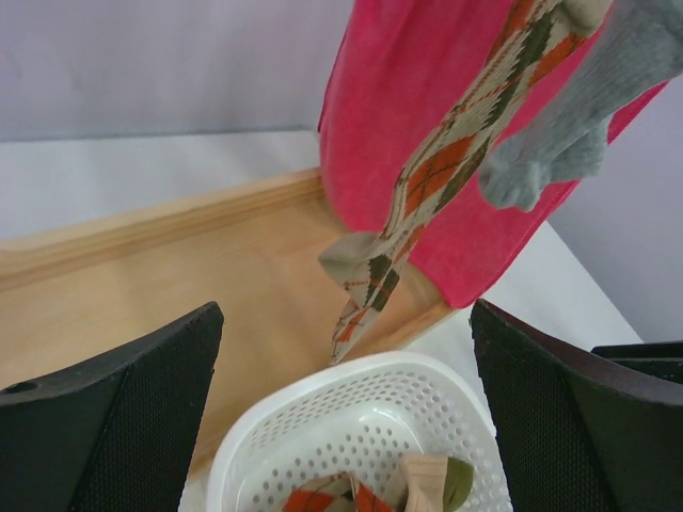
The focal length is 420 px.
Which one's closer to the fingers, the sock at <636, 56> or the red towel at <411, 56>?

The sock, it's closer.

